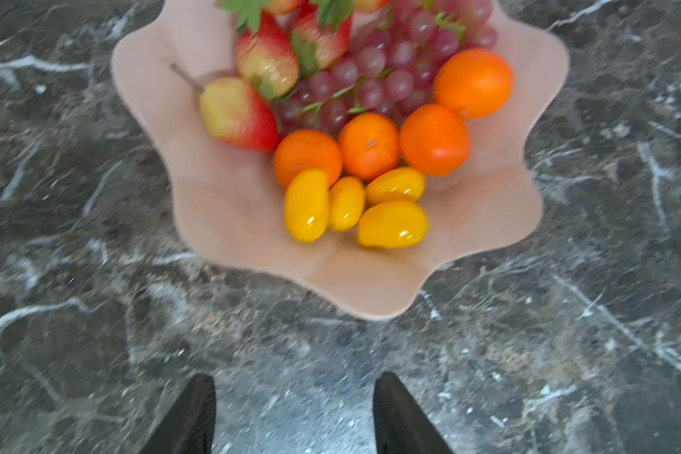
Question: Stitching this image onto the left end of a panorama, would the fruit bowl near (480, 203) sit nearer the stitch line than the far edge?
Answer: yes

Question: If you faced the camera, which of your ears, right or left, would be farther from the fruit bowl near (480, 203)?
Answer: right

